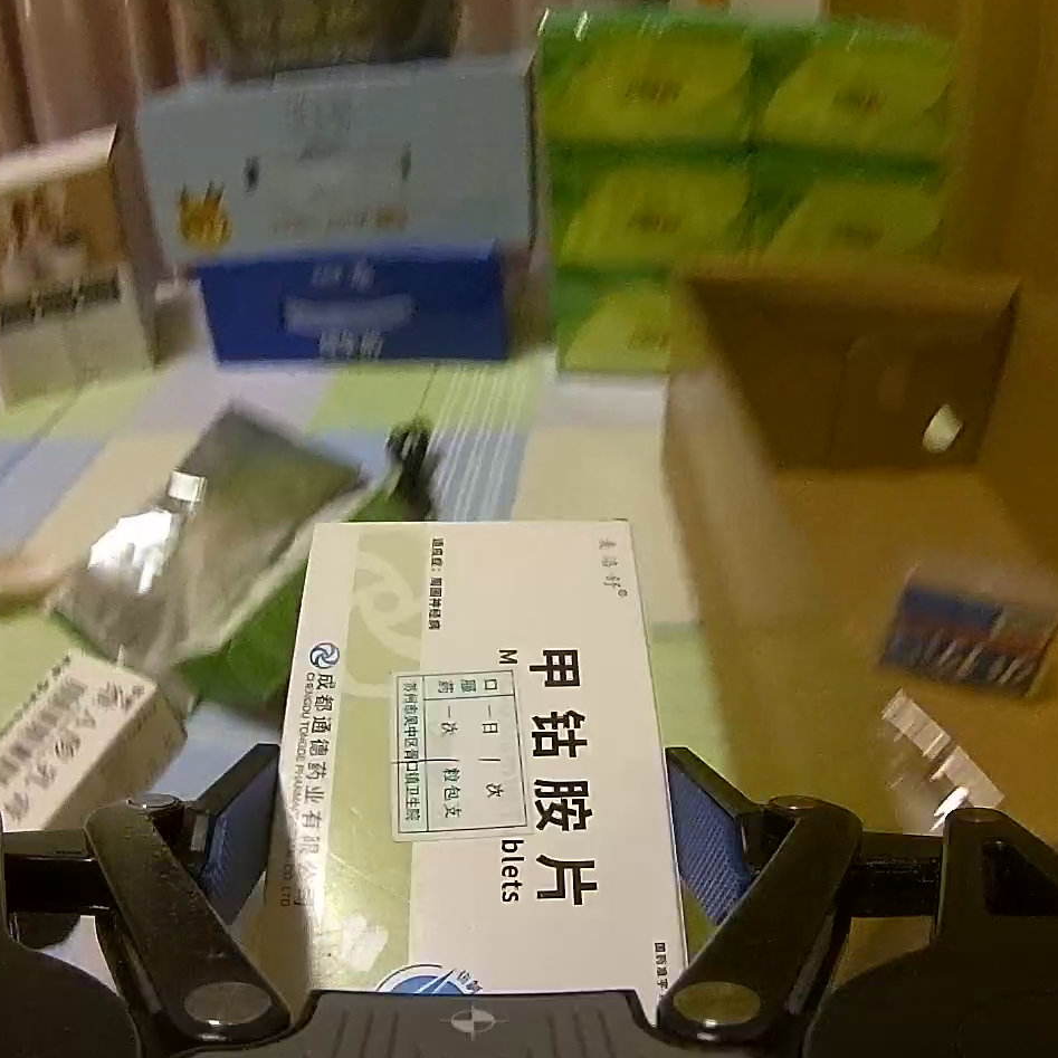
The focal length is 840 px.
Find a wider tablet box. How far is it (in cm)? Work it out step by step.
Pixel: (483, 717)
Opposite edges: (282, 757), (664, 769)
Span in the image = √((664 − 282)² + (769 − 757)²) = 382 px
Real span ≈ 6.3 cm
Distance = focal length × real span / span in the image = 840 × 6.3 / 382 = 13.9 cm
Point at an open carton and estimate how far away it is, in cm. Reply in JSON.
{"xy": [1033, 503], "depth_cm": 39.6}
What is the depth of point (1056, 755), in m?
0.302
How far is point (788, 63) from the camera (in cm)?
41.4
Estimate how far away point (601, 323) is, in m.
0.545
